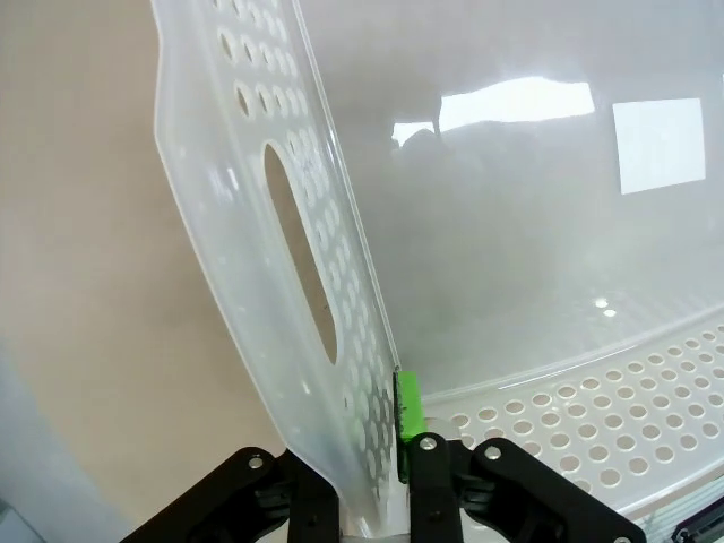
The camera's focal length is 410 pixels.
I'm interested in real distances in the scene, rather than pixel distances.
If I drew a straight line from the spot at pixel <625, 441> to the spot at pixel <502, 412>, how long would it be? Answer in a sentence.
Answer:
I'd say 0.052 m.
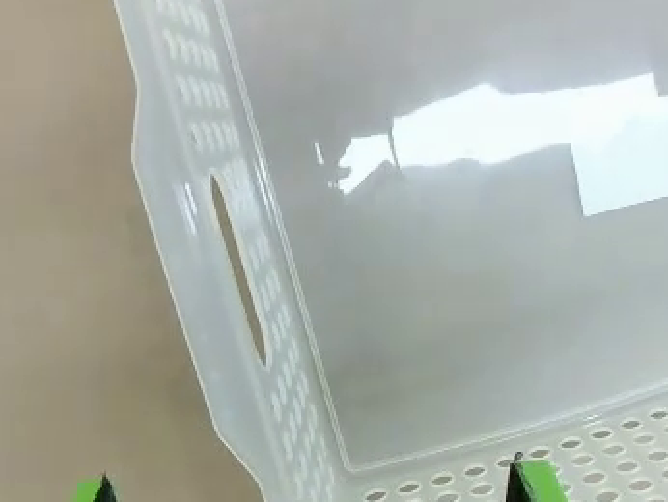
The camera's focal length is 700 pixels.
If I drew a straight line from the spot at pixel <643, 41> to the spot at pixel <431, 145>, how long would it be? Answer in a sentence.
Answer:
I'd say 0.086 m.
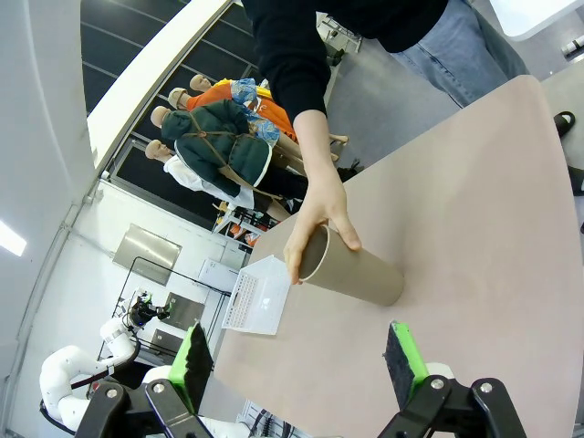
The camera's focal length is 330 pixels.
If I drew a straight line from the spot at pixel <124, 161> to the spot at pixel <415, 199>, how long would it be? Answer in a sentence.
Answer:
I'd say 4.612 m.
